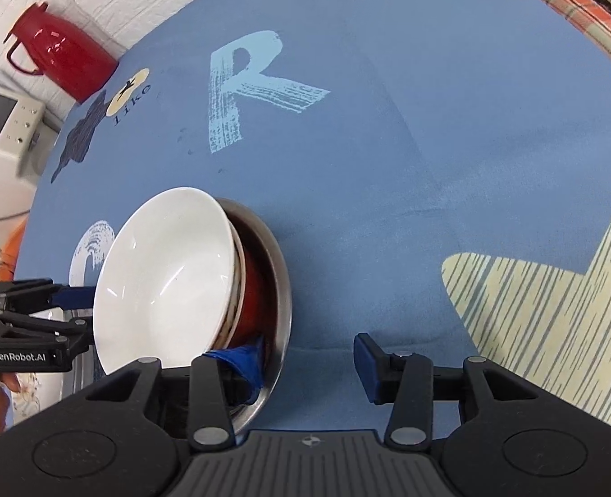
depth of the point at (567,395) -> 11.6 cm
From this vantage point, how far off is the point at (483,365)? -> 8.0 cm
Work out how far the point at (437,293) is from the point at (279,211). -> 11.9 cm
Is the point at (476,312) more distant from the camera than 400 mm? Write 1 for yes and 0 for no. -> 0
